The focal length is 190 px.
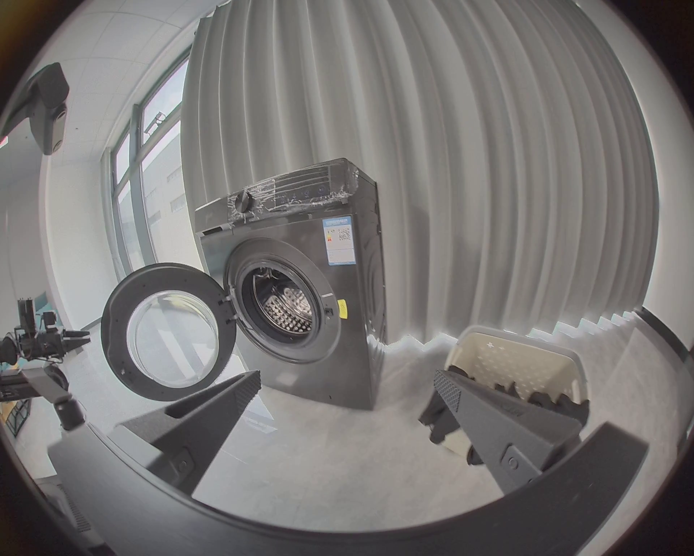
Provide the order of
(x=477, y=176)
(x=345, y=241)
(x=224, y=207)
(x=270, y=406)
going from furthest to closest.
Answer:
1. (x=270, y=406)
2. (x=477, y=176)
3. (x=224, y=207)
4. (x=345, y=241)

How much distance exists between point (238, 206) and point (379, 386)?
865 millimetres

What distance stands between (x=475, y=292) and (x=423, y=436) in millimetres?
651

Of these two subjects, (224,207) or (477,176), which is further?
(477,176)

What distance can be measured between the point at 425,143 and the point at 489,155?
0.975ft

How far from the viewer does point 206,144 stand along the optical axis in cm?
83.0

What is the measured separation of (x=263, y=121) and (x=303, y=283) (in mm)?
933

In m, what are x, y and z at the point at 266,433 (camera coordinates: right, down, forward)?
(-0.316, 0.609, 0.573)

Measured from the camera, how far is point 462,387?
7.2 centimetres

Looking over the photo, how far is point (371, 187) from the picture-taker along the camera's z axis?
641 millimetres

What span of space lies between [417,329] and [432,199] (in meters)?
0.659

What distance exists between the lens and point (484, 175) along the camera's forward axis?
0.593 metres

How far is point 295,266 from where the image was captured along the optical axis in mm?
495

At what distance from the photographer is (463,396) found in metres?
0.069

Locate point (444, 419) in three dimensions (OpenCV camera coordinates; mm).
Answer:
(205, 298, 311)

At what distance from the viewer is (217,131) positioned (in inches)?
31.18

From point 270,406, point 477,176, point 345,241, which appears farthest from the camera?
point 270,406

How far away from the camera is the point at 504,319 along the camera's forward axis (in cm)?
77.8

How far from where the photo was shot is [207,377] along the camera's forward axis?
0.493m

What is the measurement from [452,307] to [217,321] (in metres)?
1.062

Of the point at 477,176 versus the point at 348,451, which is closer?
the point at 348,451

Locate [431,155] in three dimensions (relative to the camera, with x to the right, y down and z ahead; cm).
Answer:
(34.1, -49.6, 64.0)

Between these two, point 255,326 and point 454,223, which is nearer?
point 255,326
